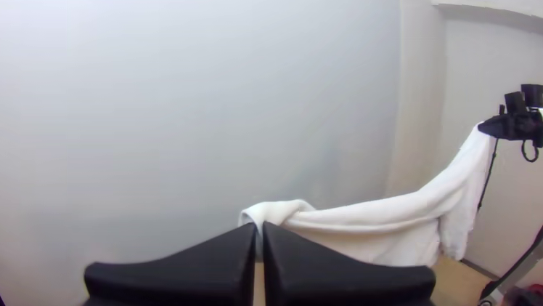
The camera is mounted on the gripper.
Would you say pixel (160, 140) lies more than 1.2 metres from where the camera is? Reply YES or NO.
NO.
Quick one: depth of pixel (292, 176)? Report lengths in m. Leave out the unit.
0.835
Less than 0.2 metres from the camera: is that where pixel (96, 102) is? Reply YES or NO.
NO.
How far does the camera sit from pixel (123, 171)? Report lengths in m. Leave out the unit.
0.517
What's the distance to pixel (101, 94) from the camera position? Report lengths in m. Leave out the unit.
0.451
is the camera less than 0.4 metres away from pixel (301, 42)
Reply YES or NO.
NO.
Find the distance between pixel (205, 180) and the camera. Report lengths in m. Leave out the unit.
0.651
